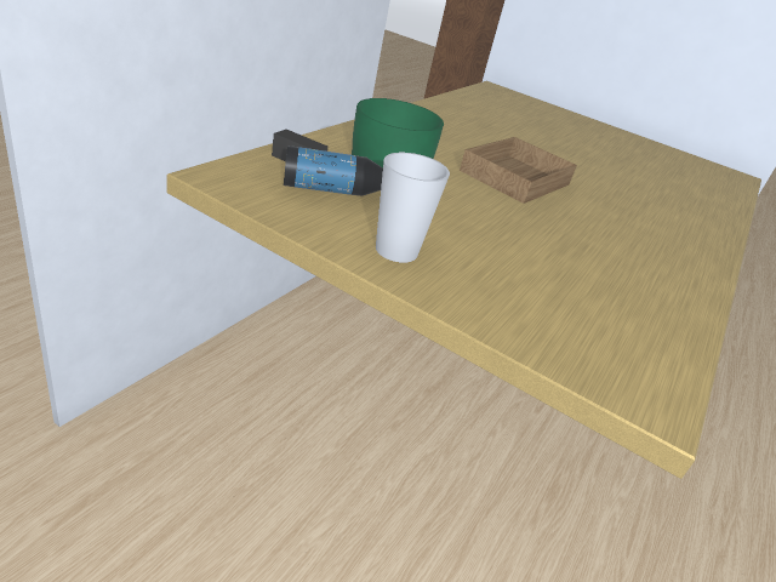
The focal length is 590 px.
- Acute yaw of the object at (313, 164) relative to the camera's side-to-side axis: 6°
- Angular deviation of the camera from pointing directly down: 56°
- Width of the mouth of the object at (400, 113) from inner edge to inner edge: 12.9 cm
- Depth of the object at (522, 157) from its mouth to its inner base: 3.6 cm
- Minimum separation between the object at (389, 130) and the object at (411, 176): 16.9 cm
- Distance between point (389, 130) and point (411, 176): 17.7 cm
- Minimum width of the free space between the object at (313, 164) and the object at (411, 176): 9.3 cm
